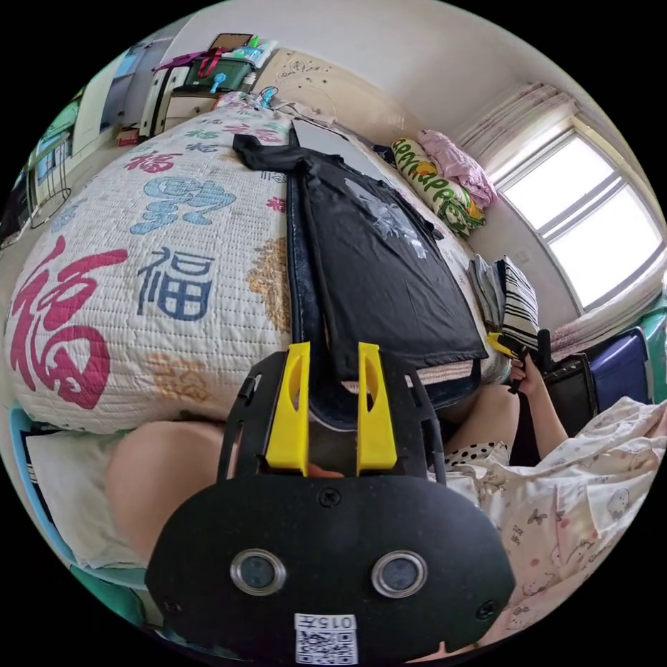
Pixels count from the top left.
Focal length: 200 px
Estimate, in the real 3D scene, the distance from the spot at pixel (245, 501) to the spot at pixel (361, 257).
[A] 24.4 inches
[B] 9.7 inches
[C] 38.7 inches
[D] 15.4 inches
[D] 15.4 inches
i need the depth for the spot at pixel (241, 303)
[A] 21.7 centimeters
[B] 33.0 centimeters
[A] 21.7 centimeters
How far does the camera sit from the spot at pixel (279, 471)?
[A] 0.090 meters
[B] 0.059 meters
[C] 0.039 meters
[B] 0.059 meters
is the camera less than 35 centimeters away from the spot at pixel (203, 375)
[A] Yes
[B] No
[A] Yes
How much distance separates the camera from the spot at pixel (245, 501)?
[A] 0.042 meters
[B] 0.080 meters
[A] 0.042 meters
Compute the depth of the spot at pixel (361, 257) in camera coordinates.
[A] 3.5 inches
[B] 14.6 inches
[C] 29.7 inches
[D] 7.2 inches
[B] 14.6 inches
